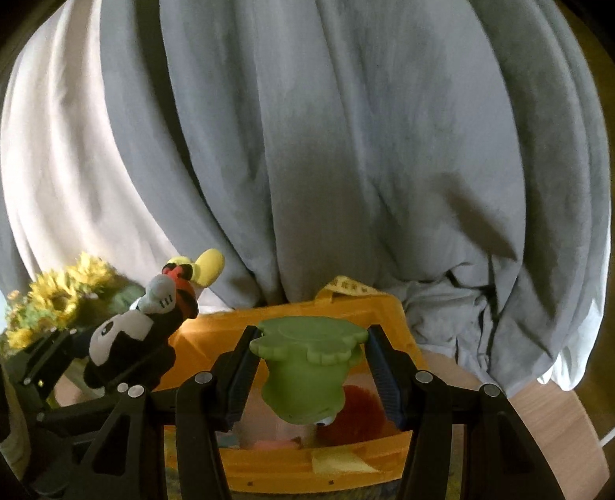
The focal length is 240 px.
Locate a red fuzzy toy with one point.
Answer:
[360,412]

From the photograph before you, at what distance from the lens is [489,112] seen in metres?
0.15

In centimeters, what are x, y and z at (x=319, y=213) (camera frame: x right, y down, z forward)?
(1.4, -4.1, 27.0)

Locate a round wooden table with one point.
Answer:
(557, 420)

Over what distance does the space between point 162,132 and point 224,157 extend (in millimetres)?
88

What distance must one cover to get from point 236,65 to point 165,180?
16.9 cm

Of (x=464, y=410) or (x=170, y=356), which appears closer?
(x=464, y=410)

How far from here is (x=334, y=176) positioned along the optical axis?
0.814 ft

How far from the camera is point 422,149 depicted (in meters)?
0.21

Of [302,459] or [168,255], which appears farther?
[168,255]

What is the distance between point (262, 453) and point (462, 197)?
29.8cm

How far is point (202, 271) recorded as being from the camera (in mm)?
207

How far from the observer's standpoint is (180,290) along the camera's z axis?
169 millimetres

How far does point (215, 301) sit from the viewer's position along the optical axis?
0.44 meters

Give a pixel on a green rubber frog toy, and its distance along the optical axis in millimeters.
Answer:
(307,369), 92 millimeters

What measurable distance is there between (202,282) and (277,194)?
4.97 inches

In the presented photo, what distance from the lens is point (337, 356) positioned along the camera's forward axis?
9.1 centimetres

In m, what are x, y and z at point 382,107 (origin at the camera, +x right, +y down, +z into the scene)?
(0.086, -0.169, 0.241)

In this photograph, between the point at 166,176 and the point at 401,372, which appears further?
the point at 166,176

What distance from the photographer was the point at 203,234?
0.30 meters
